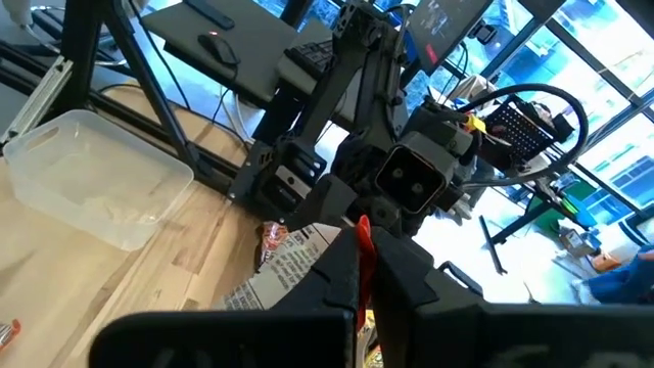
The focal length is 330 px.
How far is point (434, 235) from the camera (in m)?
2.829
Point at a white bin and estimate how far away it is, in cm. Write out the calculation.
Location: (92, 177)
Opposite edges: (67, 222), (120, 128)
Span in pixels = √((120 − 67)² + (222 − 128)²) = 108 px
Physical span ≈ 15.3 cm
Distance = focal length × physical span / span in pixels = 330 × 15.3 / 108 = 46.8 cm
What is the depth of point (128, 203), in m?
0.517
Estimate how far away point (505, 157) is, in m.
2.228
